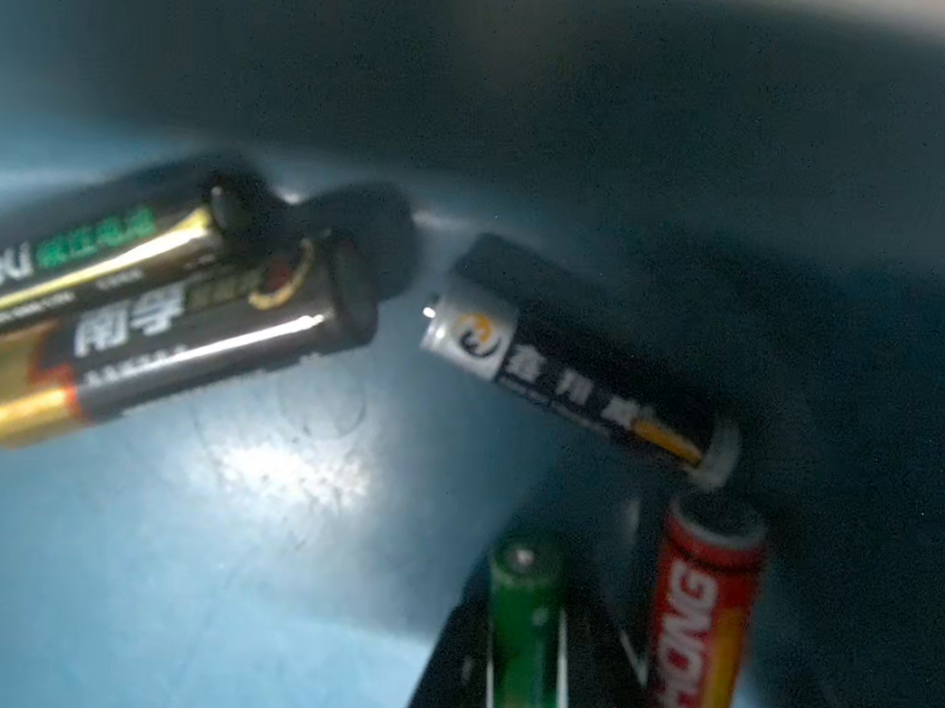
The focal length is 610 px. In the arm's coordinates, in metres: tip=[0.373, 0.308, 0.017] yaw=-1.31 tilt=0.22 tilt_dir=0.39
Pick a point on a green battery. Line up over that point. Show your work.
Green battery: at (528, 560)
Spot straight below the gripper: (529, 649)
Offset right in the picture: about 0.000 m
Offset up in the picture: about 0.019 m
Picture right, in the arm's axes = (cos(yaw), sin(yaw)) = (cos(-1.31), sin(-1.31)) = (0.258, -0.966)
Picture up, in the arm's axes = (-sin(yaw), cos(yaw)) = (0.966, 0.258)
Move = offset right * picture right + offset up * picture up = 0.000 * (0.258, -0.966) + 0.019 * (0.966, 0.258) = (0.018, 0.005) m
Goal = tip + move = (0.373, 0.308) + (0.018, 0.005) = (0.391, 0.313) m
Distance to move = sqrt(0.018^2 + 0.005^2) = 0.019 m
Lined up before moving (within 0.02 m)? 0.019 < 0.02, so yes
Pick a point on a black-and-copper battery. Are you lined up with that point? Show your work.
Black-and-copper battery: at (239, 319)
Spot straight below the gripper: (529, 649)
Offset right in the picture: about -0.033 m
Offset up in the picture: about 0.053 m
Picture right, in the arm's axes = (cos(yaw), sin(yaw)) = (cos(-1.31), sin(-1.31)) = (0.258, -0.966)
Picture up, in the arm's axes = (-sin(yaw), cos(yaw)) = (0.966, 0.258)
Move = offset right * picture right + offset up * picture up = -0.033 * (0.258, -0.966) + 0.053 * (0.966, 0.258) = (0.043, 0.046) m
Goal = tip + move = (0.373, 0.308) + (0.043, 0.046) = (0.416, 0.354) m
Distance to move = sqrt(0.043^2 + 0.046^2) = 0.063 m
Lined up (within 0.02 m)? 0.063 >= 0.02, so no
